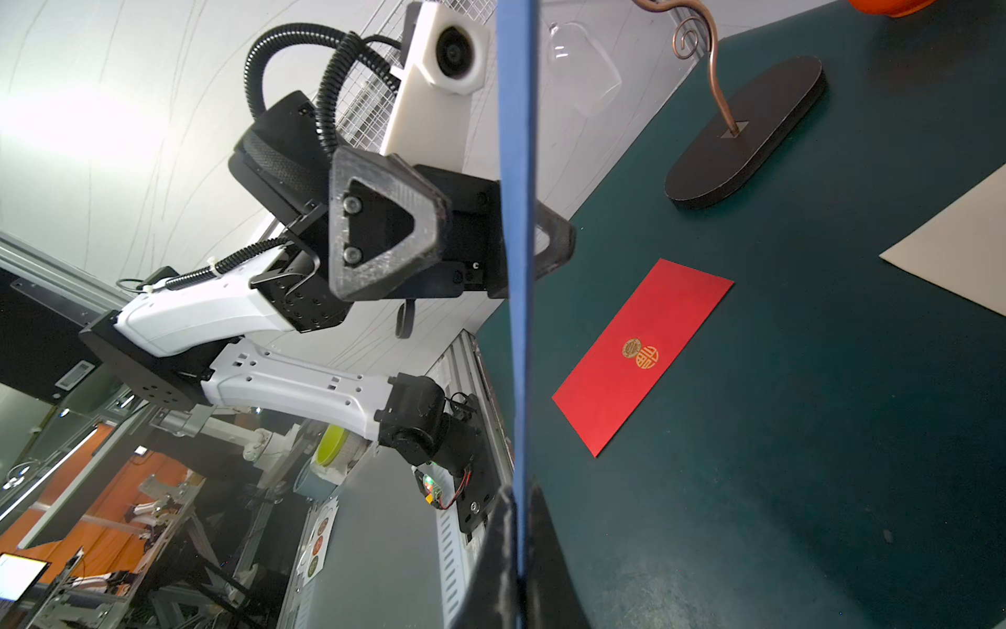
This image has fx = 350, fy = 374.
the red envelope @ <679, 293> distance to camera = 14.7 inches
the red envelope @ <679, 293> ↔ the round gold sticker @ <647, 355> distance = 2.8 inches
camera range to the round gold sticker @ <647, 355> = 14.3 inches
the red envelope @ <679, 293> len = 8.1 inches
